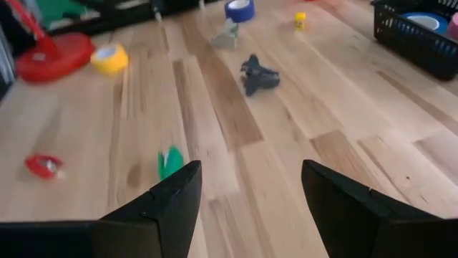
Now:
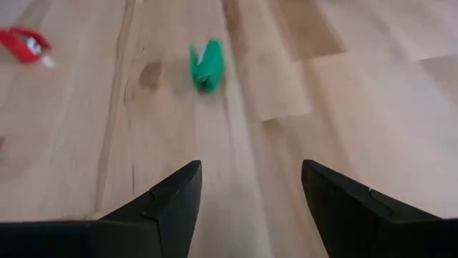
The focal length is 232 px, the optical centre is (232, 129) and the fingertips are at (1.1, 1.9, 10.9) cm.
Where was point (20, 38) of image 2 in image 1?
[41, 162]
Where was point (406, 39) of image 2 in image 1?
[301, 122]
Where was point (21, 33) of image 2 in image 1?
[42, 158]
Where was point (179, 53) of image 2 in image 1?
[152, 156]
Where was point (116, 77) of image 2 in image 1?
[110, 181]
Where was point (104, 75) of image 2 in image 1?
[102, 180]
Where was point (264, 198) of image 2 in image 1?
out of view
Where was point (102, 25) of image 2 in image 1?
[98, 139]
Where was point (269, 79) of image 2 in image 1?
[213, 168]
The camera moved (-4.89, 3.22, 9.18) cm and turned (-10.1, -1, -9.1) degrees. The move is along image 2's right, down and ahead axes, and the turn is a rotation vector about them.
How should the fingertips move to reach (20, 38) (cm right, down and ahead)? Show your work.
In image 1: (41, 162)
Lens distortion: small
With the camera's turn undone = (41, 162) rotated by (10.1, 1, 9.1) degrees = (48, 91)
Parallax in y = 91 - 38 = 53 px
Pixels from centre = 91 - 129 = -38 px
Depth = (focal length * move down - pixels from centre * move ahead) / parallax = (232 * 3.22 - (-38) * 9.18) / 53 = (747.04 - (-348.84)) / 53 = 1095.88 / 53 = 20.7 cm
Right of the camera ~ -19.2 cm
Down from the camera ~ -8.2 cm
From the fingertips = (right, down, depth) - fingertips = (-19.2, -8.2, 20.7) - (1.1, 1.9, 10.9) = (-20.3, -10.1, 9.8) cm
Between the fingers? no
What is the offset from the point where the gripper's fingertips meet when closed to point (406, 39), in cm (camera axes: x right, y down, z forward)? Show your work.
In image 1: (301, 122)
Lens distortion: small
With the camera's turn undone = (301, 122) rotated by (10.1, 1, 9.1) degrees = (310, 92)
Parallax in x = 310 - 406 = -96 px
Pixels from centre = 310 - 232 = 78 px
Depth = (focal length * move right - pixels from centre * move ahead) / parallax = (232 * (-4.89) - 78 * 9.18) / (-96) = (-1134.48 - 716.04) / (-96) = -1850.52 / (-96) = 19.3 cm
Right of the camera ~ 14.6 cm
Down from the camera ~ -7.6 cm
From the fingertips = (right, down, depth) - fingertips = (14.6, -7.6, 19.3) - (1.1, 1.9, 10.9) = (13.5, -9.5, 8.4) cm
Between the fingers? no
